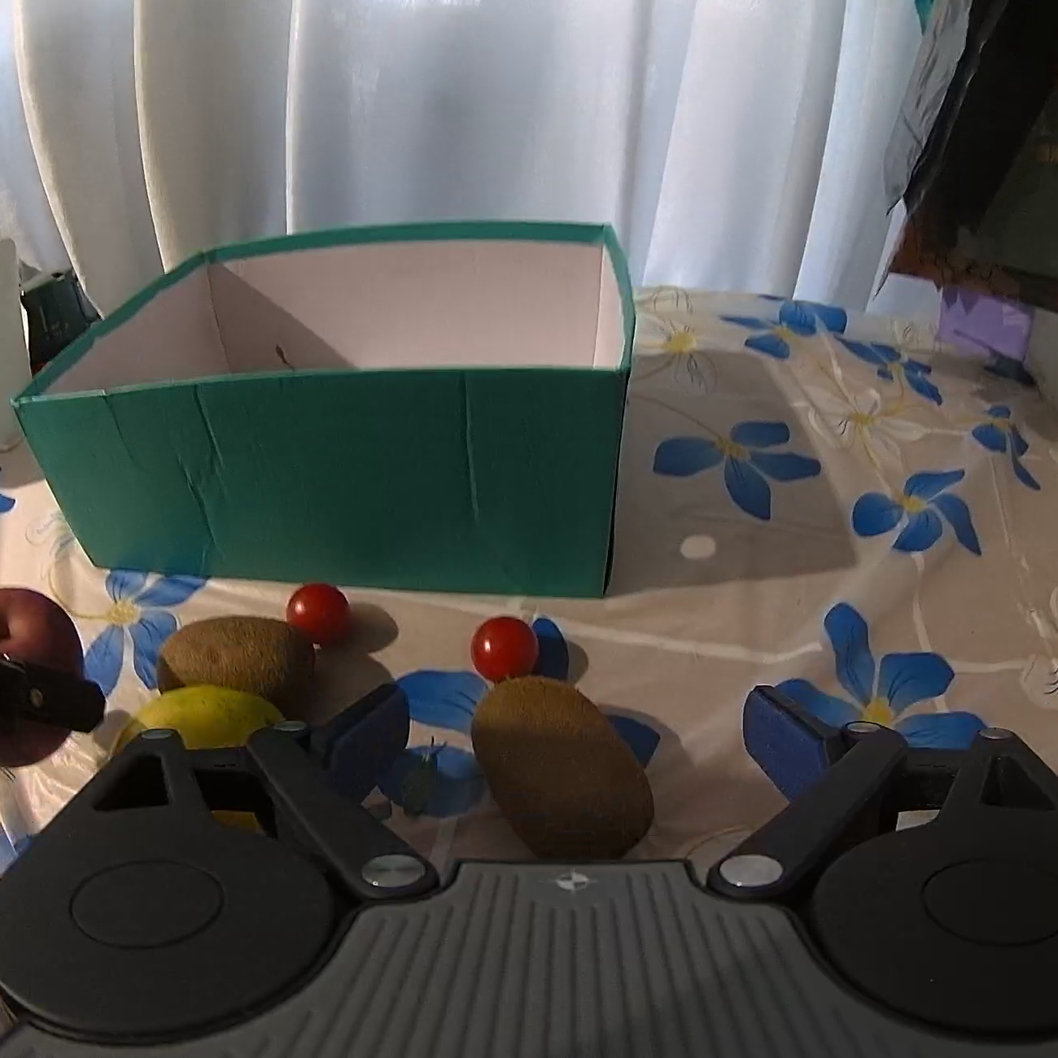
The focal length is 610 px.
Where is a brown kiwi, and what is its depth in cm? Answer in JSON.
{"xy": [567, 784], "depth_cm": 16.6}
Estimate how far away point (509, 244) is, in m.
0.34
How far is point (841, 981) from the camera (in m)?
0.04
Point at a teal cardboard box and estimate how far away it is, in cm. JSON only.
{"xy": [360, 405], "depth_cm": 19.3}
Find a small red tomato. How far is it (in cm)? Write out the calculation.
Location: (504, 644)
Edges: (471, 654), (536, 641)
Apparent span = √((536 − 471)² + (654 − 641)²) = 66 px
True span ≈ 2.5 cm
Distance from the camera = focal length × true span / apparent span = 610 × 2.5 / 66 = 23.1 cm
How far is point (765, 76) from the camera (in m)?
0.38
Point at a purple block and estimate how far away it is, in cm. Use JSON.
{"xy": [974, 321], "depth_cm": 35.5}
